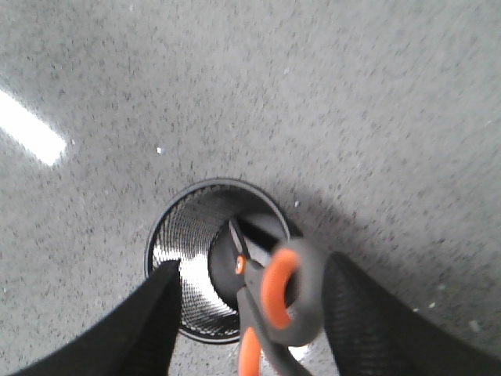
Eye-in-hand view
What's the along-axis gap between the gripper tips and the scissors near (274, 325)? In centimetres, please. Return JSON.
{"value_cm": 1.8}
